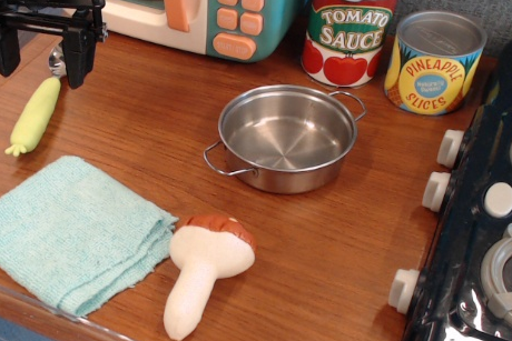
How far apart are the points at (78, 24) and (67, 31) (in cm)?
0.9
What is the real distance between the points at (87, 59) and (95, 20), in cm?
4.4
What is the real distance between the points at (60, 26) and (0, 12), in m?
0.05
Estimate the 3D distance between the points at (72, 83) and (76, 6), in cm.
6.1
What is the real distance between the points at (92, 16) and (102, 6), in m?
0.01
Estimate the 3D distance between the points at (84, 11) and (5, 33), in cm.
6.6
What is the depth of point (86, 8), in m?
0.45
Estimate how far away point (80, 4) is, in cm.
45.1
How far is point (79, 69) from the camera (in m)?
0.48
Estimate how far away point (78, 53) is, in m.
0.47
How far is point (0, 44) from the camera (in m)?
0.49
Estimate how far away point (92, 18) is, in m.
0.46
